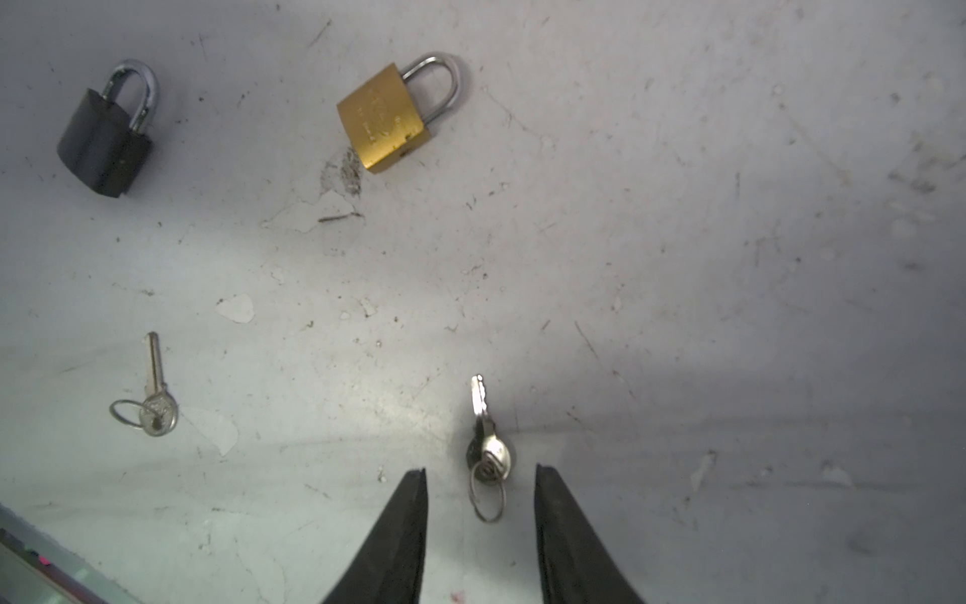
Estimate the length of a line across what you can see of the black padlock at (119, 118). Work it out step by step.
Real span ≈ 5.2 cm
Edges: (83, 183), (149, 67)
Span in the image = √((149 - 83)² + (183 - 67)²) = 133 px
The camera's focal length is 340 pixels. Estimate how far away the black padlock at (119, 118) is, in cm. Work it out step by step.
Distance = focal length · real span / span in the image = 340 · 5.2 / 133 = 13.3 cm
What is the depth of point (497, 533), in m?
0.112
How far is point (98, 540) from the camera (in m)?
0.149
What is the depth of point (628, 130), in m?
0.105
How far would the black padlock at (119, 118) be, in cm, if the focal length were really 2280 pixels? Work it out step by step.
Distance = focal length · real span / span in the image = 2280 · 5.2 / 133 = 89.1 cm
